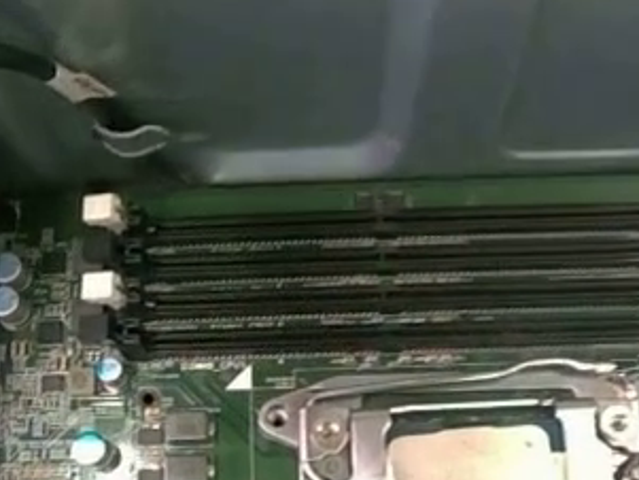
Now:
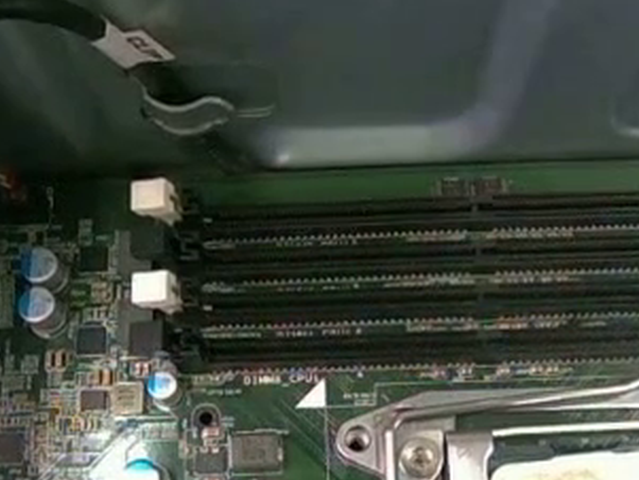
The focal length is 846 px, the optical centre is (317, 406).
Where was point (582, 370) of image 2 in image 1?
[471, 358]
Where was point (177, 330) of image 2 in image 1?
[120, 322]
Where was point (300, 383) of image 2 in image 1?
[229, 368]
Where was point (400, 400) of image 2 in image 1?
[314, 383]
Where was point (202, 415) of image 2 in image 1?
[145, 396]
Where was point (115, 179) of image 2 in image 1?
[73, 194]
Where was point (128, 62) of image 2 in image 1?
[77, 98]
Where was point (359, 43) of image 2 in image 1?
[270, 82]
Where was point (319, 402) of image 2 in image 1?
[245, 385]
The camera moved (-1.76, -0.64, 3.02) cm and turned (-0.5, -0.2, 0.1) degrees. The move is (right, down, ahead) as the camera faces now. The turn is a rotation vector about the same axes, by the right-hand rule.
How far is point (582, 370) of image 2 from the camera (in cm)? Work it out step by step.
Match in image 1: (471, 358)
Lens distortion: small
With the camera's turn undone = (471, 358) rotated by (0.5, 0.2, -0.1) degrees = (474, 350)
Parallax in x = 474 - 582 = -108 px
Pixels from centre = 474 - 317 = 157 px
Depth = (focal length * move right - pixels from centre * move ahead) / parallax = (846 * (-1.76) - 157 * 3.02) / (-108) = (-1488.96 - 474.14) / (-108) = -1963.1 / (-108) = 18.2 cm
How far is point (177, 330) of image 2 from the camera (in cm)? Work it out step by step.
Match in image 1: (120, 322)
Lens distortion: small
With the camera's turn undone = (120, 322) rotated by (0.5, 0.2, -0.1) degrees = (123, 315)
Parallax in x = 123 - 177 = -54 px
Pixels from centre = 123 - 317 = -194 px
Depth = (focal length * move right - pixels from centre * move ahead) / parallax = (846 * (-1.76) - (-194) * 3.02) / (-54) = (-1488.96 - (-585.88)) / (-54) = -903.08 / (-54) = 16.7 cm
